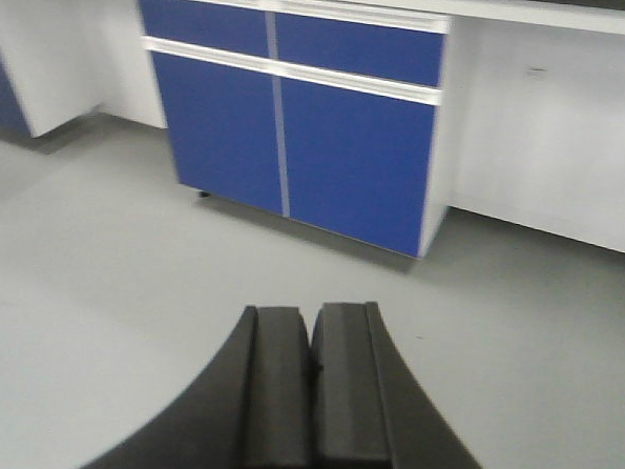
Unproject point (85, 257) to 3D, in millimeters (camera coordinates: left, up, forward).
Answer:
(626, -62, 1443)

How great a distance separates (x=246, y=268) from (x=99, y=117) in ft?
3.813

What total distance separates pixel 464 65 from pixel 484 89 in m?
0.179

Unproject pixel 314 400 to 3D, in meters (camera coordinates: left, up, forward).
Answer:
(0.000, -0.030, 0.096)

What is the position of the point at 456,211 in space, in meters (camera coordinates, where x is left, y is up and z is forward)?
(-0.424, 0.067, 1.533)

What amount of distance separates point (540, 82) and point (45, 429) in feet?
4.298

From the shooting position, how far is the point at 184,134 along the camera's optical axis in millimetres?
1379

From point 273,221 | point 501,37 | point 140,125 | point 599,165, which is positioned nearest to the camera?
point 501,37

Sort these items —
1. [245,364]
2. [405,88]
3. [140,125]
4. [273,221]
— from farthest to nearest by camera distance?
[140,125], [273,221], [405,88], [245,364]

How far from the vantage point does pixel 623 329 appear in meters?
1.184

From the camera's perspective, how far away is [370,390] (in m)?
0.090

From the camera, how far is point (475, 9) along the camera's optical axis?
0.898 meters

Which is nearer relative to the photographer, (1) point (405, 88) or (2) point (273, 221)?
(1) point (405, 88)

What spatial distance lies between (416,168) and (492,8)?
0.358m

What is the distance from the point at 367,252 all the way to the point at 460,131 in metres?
0.396

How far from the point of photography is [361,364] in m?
0.098

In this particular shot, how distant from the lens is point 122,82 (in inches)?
73.18

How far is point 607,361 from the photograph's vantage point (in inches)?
44.28

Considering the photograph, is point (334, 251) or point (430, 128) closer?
point (430, 128)

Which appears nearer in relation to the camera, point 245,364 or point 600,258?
point 245,364

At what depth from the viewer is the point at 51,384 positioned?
1.130 meters

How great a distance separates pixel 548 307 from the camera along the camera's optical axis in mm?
1242

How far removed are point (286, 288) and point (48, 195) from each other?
2.996ft
